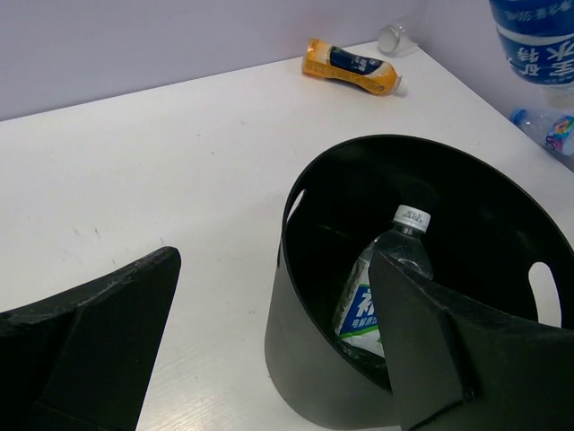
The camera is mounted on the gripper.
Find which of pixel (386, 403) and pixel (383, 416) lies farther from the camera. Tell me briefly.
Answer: Pixel (383, 416), I'd say.
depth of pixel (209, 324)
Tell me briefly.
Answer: About 41.2 cm from the camera.
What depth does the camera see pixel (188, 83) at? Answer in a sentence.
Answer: It's 65.3 cm away.
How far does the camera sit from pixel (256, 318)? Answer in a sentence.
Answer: It's about 42.3 cm away.
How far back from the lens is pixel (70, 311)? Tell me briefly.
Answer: Roughly 7.8 cm.
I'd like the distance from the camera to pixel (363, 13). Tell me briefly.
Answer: About 75.6 cm.
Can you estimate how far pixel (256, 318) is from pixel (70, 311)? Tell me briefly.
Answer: Best guess: 36.0 cm.
